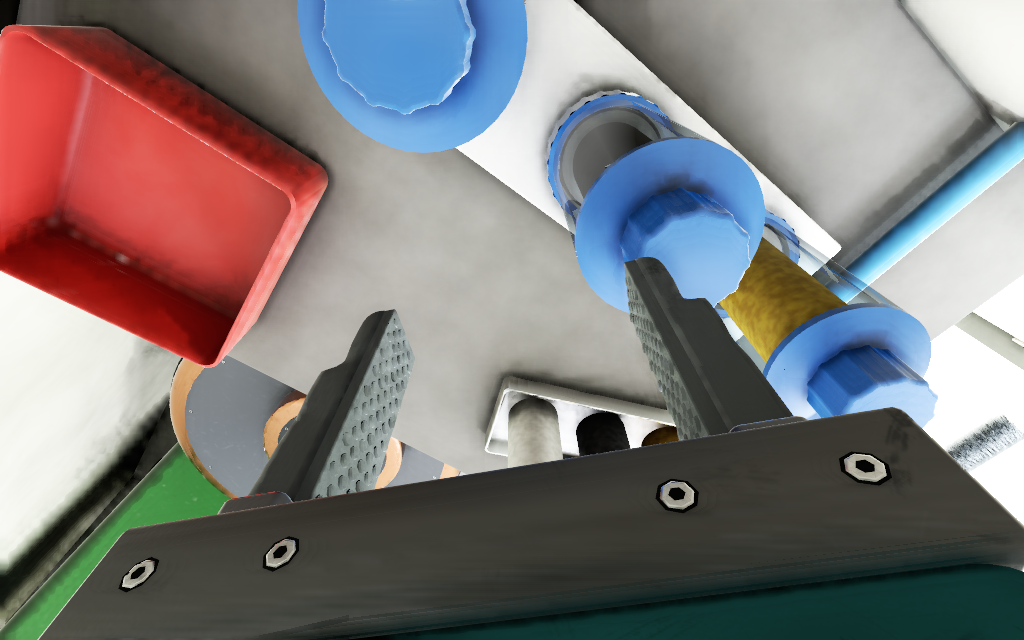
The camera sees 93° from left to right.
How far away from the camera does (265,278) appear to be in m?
0.352

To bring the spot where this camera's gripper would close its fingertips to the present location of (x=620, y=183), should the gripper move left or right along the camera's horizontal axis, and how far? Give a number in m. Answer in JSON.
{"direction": "right", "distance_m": 0.041}

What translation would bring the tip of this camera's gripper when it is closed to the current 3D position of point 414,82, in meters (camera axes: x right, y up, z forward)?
(-0.029, 0.067, -0.011)

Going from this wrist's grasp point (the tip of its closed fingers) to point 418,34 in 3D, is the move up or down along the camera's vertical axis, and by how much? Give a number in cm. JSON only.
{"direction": "up", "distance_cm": 7.8}

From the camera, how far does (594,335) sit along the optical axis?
17.44 inches

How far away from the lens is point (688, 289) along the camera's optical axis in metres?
0.176

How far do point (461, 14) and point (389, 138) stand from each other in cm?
5.6

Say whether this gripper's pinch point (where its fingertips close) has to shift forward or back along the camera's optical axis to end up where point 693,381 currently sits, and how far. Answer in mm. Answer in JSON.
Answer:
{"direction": "back", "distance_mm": 61}

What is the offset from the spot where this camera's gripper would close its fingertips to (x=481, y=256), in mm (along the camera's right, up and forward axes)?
(-26, 51, 251)

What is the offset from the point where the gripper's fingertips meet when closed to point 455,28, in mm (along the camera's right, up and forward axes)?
(-16, 79, -18)

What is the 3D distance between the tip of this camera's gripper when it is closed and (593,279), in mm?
65

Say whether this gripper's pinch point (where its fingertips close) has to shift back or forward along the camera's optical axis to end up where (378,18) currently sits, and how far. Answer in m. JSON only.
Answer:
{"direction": "back", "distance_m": 0.019}

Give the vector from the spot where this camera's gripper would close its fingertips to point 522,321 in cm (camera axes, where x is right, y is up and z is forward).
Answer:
(0.9, -0.4, 28.3)

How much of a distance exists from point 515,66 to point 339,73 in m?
0.059

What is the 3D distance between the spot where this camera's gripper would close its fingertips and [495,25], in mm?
94

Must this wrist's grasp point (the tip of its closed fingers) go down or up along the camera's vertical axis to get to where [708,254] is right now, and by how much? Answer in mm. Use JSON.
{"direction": "up", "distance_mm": 21}

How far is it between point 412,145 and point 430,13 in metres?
0.052

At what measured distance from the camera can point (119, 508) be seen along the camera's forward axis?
1105 mm

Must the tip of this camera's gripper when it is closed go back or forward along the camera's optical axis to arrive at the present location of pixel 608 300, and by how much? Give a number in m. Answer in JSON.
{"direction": "forward", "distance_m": 0.059}

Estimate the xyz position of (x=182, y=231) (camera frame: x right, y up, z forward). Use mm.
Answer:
(-265, 71, 388)
